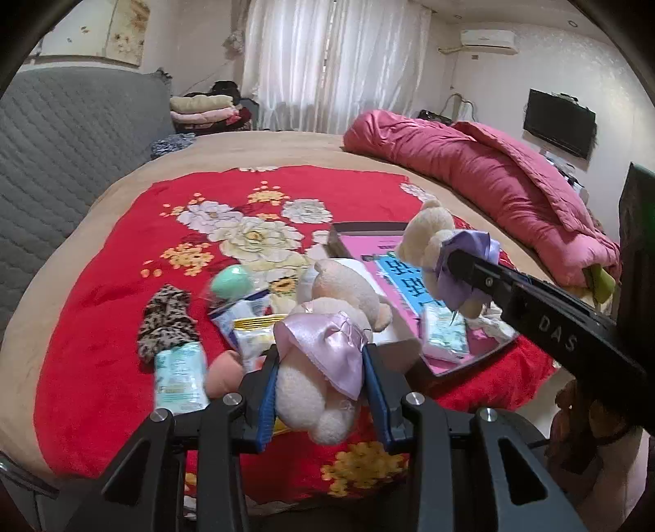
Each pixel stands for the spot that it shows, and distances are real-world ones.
How distant is the point at x=315, y=354 from the point at x=380, y=420? Reply in plain English.
approx 36 mm
what is distance of the point at x=380, y=420 to the camera
Reply in plain English.
The depth is 74 mm.
What depth would a depth sensor at the camera report for the point at x=165, y=190? Reply in plain English.
About 542 mm from the camera.
Tell me which of the point at x=429, y=119 and the point at x=355, y=494 sits nearer to the lens. Reply in plain English.
The point at x=355, y=494.
So how far away from us is the point at x=471, y=104 in this picture? Reply in plain English.
The depth is 2111 mm.
